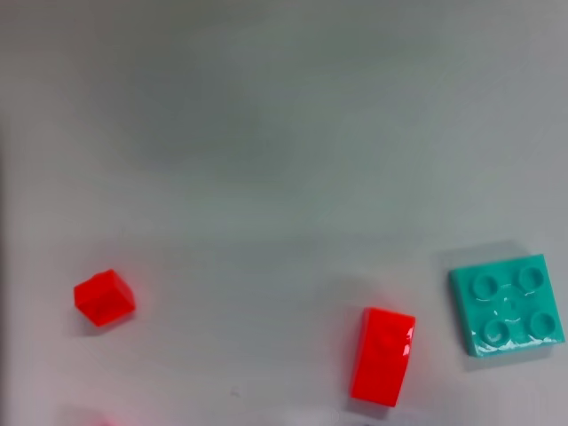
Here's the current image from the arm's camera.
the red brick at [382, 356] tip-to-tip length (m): 0.03
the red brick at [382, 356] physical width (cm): 2
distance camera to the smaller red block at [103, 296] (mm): 192
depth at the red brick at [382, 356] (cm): 18
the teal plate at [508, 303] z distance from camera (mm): 191
